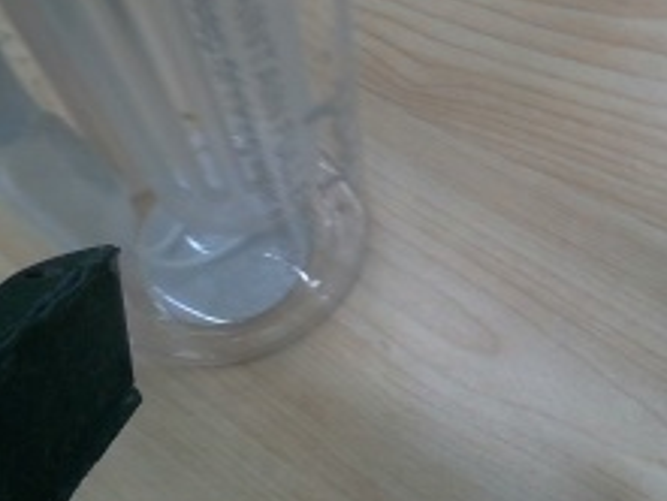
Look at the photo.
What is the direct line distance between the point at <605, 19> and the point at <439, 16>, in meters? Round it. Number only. 0.05
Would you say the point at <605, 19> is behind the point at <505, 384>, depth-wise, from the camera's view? yes
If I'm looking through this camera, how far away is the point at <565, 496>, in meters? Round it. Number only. 0.13
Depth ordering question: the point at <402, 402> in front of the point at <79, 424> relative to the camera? no
